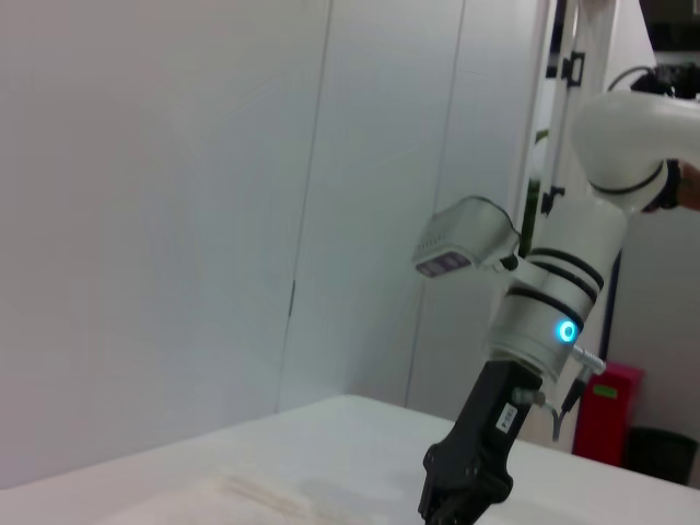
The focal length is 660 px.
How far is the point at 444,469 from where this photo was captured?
422mm

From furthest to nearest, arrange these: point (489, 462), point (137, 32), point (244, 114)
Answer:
point (244, 114) → point (137, 32) → point (489, 462)

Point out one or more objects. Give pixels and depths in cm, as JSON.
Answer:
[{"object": "red bin", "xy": [607, 420], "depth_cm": 241.4}]

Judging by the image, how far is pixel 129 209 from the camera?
553 millimetres

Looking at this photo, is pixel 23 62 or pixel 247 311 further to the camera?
pixel 247 311

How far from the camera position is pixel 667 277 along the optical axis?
2593 mm

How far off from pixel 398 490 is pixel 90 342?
309mm

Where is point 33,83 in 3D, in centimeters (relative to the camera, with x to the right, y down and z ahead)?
(-21.3, -12.6, 46.4)

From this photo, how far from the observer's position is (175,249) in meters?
0.601

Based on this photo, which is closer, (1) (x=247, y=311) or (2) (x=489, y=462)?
(2) (x=489, y=462)

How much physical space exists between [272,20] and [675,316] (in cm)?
238.0

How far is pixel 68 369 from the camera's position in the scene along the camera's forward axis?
524mm

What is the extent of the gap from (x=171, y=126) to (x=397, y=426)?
1.592 feet

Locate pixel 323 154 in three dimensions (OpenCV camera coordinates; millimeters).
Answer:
(-23, -129, 777)

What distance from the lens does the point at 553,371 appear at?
398 mm

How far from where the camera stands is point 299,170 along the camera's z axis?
74.2 centimetres

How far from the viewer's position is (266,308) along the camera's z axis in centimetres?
72.6

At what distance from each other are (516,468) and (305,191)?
393mm
